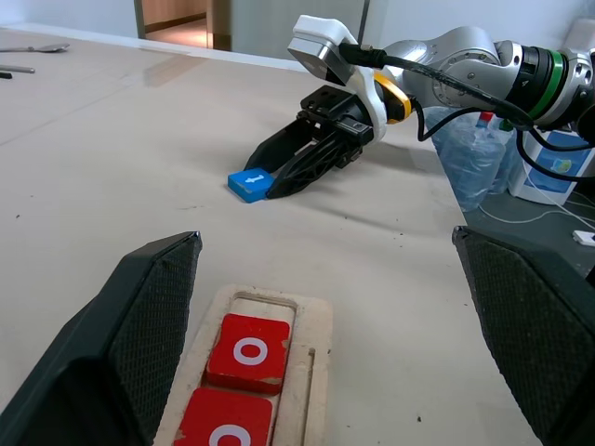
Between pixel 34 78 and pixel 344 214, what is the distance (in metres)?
0.44

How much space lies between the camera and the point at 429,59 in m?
0.30

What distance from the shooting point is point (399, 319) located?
0.19 m

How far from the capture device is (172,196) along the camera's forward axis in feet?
0.86

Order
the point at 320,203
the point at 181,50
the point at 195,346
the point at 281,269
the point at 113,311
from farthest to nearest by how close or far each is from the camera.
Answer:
the point at 181,50
the point at 320,203
the point at 281,269
the point at 195,346
the point at 113,311

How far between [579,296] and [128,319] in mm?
79

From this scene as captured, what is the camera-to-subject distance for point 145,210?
0.24 m

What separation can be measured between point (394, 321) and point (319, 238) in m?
0.08

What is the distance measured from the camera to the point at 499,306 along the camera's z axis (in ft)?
0.26

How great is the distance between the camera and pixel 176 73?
54.2 centimetres

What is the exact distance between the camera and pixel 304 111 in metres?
0.31

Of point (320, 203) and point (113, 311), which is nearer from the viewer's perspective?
point (113, 311)

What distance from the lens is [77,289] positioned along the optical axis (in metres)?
0.18

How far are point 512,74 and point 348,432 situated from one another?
29.3 centimetres

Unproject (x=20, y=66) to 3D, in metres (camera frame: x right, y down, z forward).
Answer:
(-0.374, -0.209, 0.483)

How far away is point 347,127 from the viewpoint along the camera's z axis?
28.2cm

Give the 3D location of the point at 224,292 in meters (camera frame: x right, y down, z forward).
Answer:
(-0.038, 0.036, 0.187)

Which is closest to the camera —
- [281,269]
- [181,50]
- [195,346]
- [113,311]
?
[113,311]

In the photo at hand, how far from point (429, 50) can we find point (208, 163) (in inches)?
8.33

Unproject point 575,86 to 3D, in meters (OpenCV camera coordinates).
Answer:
(0.224, -0.110, 0.294)

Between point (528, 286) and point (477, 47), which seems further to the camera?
point (477, 47)

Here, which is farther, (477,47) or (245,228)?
(477,47)

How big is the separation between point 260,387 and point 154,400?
0.08 m
